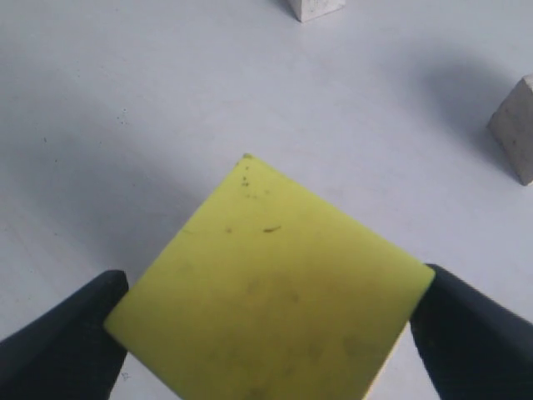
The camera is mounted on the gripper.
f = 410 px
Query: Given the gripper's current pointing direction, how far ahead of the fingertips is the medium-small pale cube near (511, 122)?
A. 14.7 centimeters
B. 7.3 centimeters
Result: A. 14.7 centimeters
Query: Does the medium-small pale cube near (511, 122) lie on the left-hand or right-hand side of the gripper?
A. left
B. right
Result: B. right
